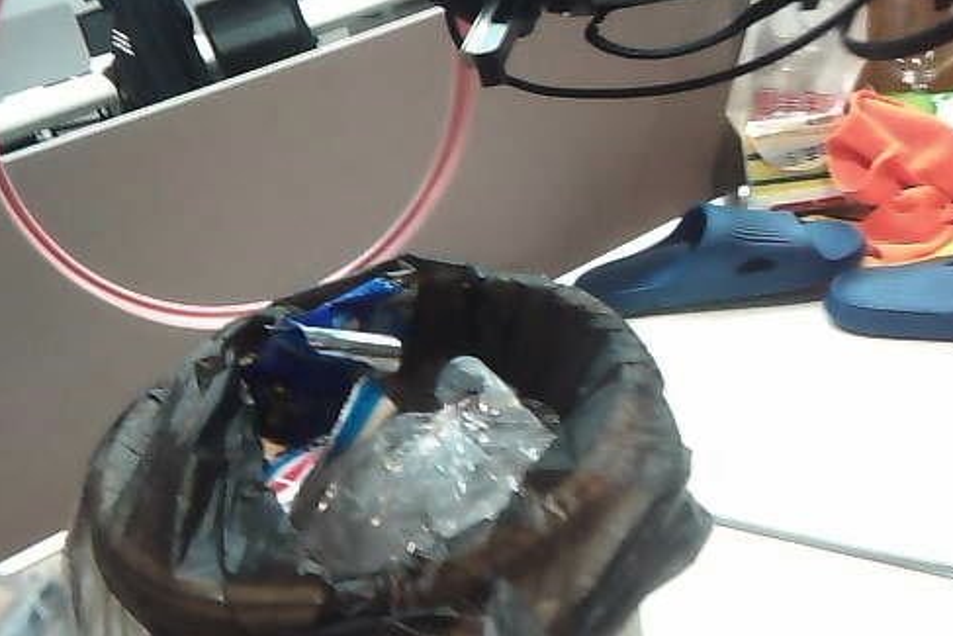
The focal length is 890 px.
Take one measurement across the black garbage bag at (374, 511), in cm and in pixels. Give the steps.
True span ≈ 24.2 cm
Edges: (78, 612), (669, 411)
Span in the image = √((669 - 78)² + (612 - 411)²) = 624 px
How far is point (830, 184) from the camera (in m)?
0.925
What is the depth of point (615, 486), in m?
0.305
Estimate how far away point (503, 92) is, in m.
0.898
